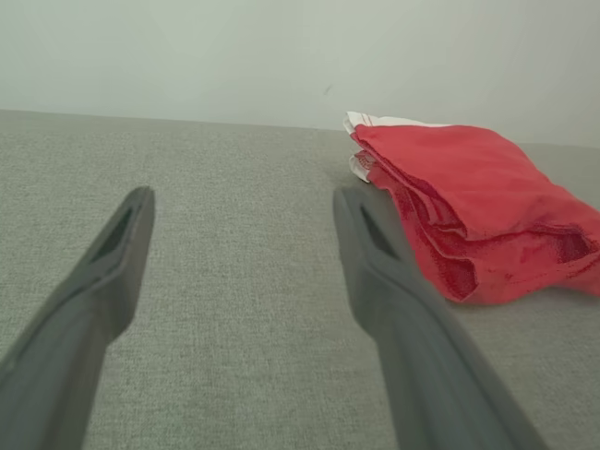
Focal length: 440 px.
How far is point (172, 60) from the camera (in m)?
0.596
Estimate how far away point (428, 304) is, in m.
0.074
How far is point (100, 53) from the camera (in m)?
0.579
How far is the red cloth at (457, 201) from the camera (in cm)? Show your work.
Physical span: about 16.7 cm
Edges: (362, 125), (560, 285)
Apparent span = sqrt((560 - 362)^2 + (285 - 125)^2) = 255 px
Depth = focal length * physical span / apparent span = 440 * 16.7 / 255 = 28.8 cm
